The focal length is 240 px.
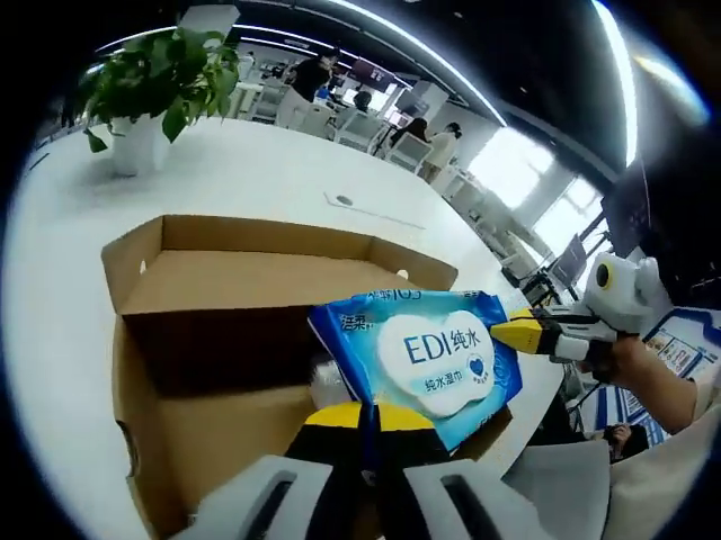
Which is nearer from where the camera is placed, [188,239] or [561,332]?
[561,332]

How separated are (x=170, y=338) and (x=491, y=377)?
0.767 feet

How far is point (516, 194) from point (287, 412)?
5.139 meters

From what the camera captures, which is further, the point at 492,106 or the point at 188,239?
the point at 492,106

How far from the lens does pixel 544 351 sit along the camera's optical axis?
0.537 feet

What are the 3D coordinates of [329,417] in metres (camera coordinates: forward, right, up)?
(0.089, -0.018, -0.052)

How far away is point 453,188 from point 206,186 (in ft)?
15.549

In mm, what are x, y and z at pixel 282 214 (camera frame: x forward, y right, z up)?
(361, -149, 132)

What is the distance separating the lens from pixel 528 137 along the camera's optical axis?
3355 mm

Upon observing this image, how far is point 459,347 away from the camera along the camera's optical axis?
0.161 meters

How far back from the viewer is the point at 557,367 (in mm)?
556

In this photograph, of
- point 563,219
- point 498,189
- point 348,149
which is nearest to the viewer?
point 348,149

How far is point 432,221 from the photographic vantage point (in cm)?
72.6

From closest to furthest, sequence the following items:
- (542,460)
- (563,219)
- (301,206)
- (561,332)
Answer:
1. (561,332)
2. (542,460)
3. (301,206)
4. (563,219)

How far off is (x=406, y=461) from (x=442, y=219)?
840mm

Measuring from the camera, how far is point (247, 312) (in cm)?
13.3

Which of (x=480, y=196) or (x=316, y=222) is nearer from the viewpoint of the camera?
(x=316, y=222)

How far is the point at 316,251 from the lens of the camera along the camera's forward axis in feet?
1.000

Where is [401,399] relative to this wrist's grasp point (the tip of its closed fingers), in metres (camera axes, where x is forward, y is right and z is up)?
(-0.007, 0.019, -0.007)

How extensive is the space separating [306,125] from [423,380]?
3.004 meters

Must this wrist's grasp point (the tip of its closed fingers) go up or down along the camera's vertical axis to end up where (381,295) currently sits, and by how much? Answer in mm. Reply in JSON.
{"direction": "up", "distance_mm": 49}

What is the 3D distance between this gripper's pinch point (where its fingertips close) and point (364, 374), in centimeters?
1.5

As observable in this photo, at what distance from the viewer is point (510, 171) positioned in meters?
3.828

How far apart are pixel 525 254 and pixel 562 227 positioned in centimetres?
262.6

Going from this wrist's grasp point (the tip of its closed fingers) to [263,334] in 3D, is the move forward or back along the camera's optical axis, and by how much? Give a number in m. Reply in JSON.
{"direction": "forward", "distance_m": 0.031}

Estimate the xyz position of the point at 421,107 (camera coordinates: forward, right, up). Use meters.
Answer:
(2.732, 0.763, 2.827)

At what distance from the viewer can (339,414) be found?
0.302 feet
